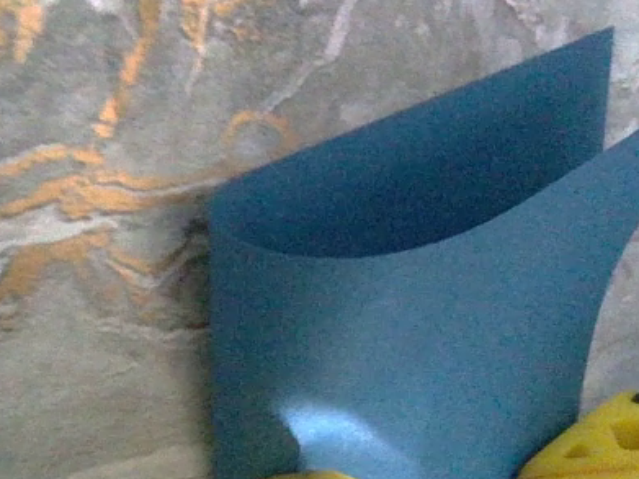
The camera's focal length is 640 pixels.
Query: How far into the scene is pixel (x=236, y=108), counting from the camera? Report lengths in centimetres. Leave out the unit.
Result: 6.8
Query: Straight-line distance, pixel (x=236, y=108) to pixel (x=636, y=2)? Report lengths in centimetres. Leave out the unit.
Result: 8.8
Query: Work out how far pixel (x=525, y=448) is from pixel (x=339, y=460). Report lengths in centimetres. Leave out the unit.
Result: 6.2
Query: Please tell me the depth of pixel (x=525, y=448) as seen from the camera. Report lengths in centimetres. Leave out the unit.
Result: 13.8
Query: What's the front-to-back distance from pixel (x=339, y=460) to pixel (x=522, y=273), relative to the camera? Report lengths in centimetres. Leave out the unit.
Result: 2.2
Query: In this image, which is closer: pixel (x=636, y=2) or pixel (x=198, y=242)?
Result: pixel (x=198, y=242)
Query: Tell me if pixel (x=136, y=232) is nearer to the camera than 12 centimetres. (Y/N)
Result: Y
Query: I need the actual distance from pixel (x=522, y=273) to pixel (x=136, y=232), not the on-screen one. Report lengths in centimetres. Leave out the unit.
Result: 7.6
